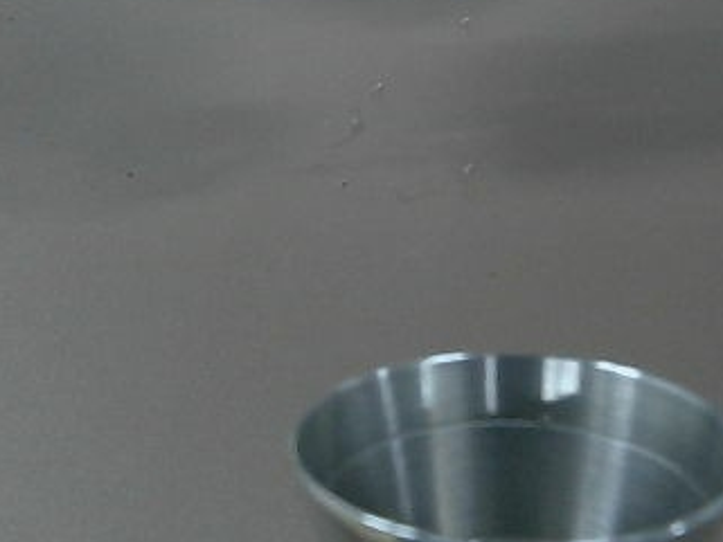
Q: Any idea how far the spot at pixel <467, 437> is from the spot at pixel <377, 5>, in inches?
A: 16.4 inches.
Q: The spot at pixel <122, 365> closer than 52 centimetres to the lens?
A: Yes.
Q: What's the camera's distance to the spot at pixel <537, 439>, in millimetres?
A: 128 millimetres.
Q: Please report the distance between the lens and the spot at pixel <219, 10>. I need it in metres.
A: 0.538 metres.
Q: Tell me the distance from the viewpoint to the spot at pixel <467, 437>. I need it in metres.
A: 0.129 metres.
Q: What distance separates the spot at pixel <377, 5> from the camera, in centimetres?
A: 51.6 centimetres.
